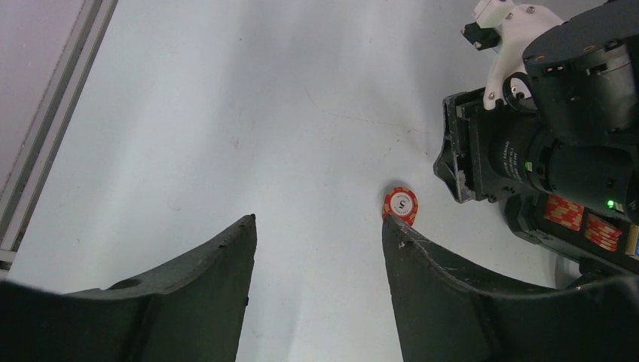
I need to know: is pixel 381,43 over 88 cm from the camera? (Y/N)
N.

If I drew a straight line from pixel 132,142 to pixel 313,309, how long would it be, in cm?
Around 26.4 cm.

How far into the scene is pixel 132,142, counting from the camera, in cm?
Around 34.6 cm.

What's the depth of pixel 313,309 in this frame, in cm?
Around 34.5 cm.

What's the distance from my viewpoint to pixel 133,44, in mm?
Around 365 mm.

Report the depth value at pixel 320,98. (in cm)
Around 38.8 cm.

